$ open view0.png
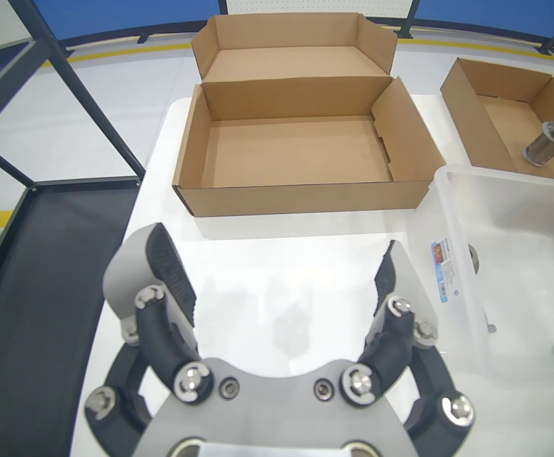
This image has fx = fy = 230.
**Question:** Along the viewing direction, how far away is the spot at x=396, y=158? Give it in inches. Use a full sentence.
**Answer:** The distance from the camera to the spot at x=396, y=158 is 13.3 inches.

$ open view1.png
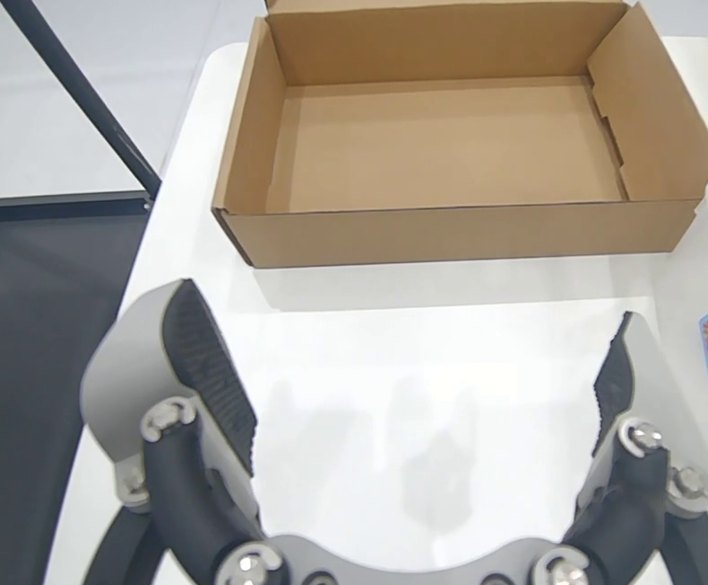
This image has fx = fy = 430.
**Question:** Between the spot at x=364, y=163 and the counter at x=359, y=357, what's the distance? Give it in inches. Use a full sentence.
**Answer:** The 3D distance between the spot at x=364, y=163 and the counter at x=359, y=357 comes to 6.5 inches.

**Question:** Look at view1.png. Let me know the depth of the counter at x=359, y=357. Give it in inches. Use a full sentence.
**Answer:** In camera coordinates, the counter at x=359, y=357 has a depth of 11.1 inches.

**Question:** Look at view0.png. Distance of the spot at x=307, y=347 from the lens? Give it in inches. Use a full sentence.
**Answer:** The spot at x=307, y=347 lies at roughly 9.4 inches from the camera.

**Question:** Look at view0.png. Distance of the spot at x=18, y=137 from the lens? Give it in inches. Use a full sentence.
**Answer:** In camera coordinates, the spot at x=18, y=137 has a depth of 45.3 inches.

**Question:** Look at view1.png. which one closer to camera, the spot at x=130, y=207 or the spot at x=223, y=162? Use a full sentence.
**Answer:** Between the spot at x=130, y=207 and the spot at x=223, y=162, the one that comes first in depth is the spot at x=223, y=162.

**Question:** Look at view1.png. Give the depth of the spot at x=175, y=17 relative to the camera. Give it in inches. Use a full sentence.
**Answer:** The spot at x=175, y=17 sits 56.7 inches from the camera.

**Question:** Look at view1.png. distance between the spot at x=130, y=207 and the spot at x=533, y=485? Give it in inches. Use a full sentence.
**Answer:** The spot at x=130, y=207 and the spot at x=533, y=485 sit about 20.1 inches from each other.

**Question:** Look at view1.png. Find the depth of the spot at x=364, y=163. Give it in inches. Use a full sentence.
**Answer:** The distance between the camera and the spot at x=364, y=163 comes out to 14.0 inches.

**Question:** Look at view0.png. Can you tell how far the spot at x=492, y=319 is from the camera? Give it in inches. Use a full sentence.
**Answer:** The depth of the spot at x=492, y=319 is 10.1 inches.

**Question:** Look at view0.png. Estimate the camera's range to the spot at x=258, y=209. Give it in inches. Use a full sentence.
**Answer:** The spot at x=258, y=209 has a depth from the camera of 11.7 inches.

